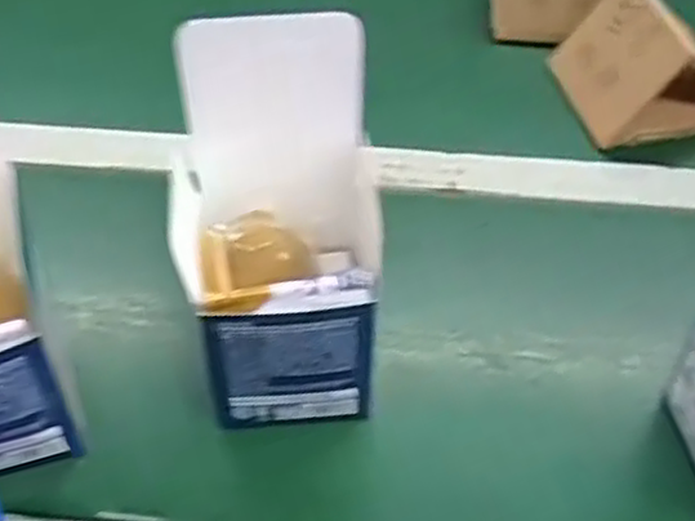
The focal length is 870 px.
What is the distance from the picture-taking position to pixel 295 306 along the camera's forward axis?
1.276 feet

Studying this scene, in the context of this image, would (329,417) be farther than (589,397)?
No

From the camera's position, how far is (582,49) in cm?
64.1

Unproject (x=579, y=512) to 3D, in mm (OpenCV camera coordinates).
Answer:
(138, 150, 514)

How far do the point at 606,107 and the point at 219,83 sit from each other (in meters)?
0.318

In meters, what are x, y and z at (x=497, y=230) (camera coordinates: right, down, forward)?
(0.091, -0.018, 0.539)

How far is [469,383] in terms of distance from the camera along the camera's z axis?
0.553 metres

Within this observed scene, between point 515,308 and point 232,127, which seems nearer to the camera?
point 232,127

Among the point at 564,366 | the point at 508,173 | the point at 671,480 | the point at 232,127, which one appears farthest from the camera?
the point at 508,173

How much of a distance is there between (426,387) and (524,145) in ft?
0.704

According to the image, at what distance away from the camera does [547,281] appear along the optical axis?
1.722 ft

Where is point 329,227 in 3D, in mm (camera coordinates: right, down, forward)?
(-10, -16, 459)

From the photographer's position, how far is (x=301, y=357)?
0.413 m

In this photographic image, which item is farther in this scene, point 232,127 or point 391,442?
point 391,442

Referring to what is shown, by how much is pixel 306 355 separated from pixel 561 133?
32.2 centimetres

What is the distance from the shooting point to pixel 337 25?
0.386 metres

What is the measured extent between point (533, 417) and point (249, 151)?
24.4 centimetres

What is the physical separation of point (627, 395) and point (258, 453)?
8.28 inches

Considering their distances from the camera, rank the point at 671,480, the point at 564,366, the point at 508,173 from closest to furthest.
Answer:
1. the point at 671,480
2. the point at 564,366
3. the point at 508,173

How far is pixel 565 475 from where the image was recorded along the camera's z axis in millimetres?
520

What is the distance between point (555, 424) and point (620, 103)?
0.228 meters

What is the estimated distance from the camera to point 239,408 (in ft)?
1.429

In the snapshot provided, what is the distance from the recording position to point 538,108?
0.671 m
